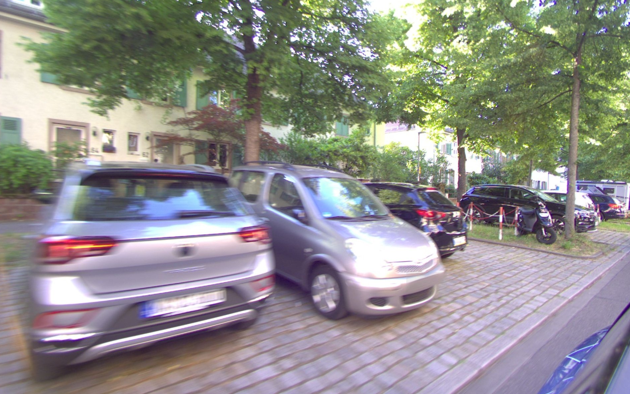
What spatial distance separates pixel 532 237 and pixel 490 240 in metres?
1.15

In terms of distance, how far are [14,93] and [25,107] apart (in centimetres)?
49

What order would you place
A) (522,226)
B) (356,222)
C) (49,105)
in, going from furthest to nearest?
1. (49,105)
2. (522,226)
3. (356,222)

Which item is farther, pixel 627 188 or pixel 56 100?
pixel 627 188

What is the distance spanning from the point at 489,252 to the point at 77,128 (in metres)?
14.7

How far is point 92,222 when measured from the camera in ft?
6.84

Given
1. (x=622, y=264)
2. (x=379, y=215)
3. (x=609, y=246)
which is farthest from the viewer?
(x=609, y=246)

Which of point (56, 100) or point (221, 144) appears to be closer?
point (56, 100)

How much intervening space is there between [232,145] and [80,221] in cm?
1253

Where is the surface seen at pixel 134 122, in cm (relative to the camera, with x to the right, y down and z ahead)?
(-770, -305, 1392)

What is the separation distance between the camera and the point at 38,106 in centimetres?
1191

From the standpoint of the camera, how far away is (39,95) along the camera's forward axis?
11893 millimetres

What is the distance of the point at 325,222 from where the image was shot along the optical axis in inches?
150

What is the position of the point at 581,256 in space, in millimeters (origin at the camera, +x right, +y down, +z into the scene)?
(6034, 1304, 7548)

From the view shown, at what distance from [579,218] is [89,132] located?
55.4ft

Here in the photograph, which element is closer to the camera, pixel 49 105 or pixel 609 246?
pixel 609 246

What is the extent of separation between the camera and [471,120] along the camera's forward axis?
10799 mm

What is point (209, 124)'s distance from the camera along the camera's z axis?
42.2 ft

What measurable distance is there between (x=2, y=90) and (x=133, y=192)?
1330cm

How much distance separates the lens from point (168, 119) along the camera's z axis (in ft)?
48.7

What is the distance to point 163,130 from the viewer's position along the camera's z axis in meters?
14.7

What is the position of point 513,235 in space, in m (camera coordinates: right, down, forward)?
(5.61, 1.04, 9.42)

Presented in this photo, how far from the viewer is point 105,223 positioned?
2076mm
